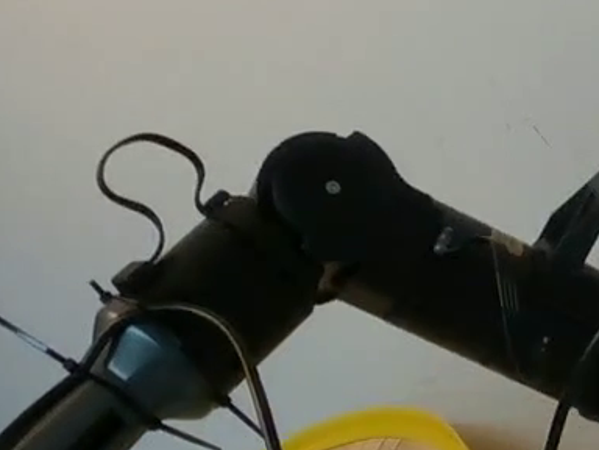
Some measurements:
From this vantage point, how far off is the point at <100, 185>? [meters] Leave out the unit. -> 0.942
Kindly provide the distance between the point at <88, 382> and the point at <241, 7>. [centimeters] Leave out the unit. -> 32.5
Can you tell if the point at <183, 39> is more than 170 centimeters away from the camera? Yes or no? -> no
